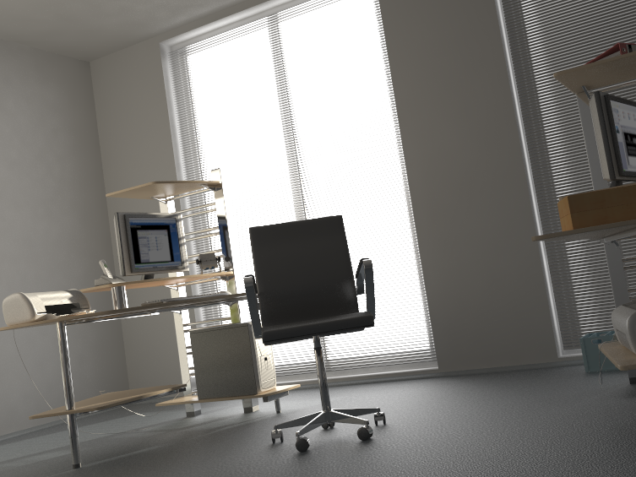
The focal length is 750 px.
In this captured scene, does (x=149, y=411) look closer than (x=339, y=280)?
No

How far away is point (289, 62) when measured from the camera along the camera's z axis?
5691 millimetres

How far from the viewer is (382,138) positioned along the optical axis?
213 inches

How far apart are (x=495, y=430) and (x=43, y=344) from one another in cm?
389

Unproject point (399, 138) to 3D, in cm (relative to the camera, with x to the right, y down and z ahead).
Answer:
(59, -71, 532)

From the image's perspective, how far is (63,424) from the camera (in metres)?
5.69

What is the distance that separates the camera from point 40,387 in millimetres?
5658

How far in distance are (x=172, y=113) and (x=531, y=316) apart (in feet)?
11.0

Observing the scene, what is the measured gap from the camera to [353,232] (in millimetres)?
5537

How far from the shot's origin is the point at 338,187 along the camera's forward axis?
18.4ft

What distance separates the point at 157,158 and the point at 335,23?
1.86 metres

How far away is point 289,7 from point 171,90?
1.25 meters

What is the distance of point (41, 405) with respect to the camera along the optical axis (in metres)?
5.65

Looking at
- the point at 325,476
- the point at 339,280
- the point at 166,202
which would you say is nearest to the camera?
the point at 325,476

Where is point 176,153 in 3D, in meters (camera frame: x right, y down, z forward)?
(-1.16, -0.70, 6.19)

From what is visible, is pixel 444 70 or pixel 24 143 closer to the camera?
pixel 444 70

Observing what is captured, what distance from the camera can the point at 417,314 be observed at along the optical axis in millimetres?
5155

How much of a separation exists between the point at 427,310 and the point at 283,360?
125 cm

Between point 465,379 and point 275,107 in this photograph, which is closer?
point 465,379

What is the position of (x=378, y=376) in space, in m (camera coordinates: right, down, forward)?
(0.43, 0.96, 5.23)

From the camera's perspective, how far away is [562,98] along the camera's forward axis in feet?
15.3

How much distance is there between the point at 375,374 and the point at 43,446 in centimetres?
219

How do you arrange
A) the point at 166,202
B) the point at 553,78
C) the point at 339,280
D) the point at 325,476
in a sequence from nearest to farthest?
the point at 325,476
the point at 339,280
the point at 553,78
the point at 166,202
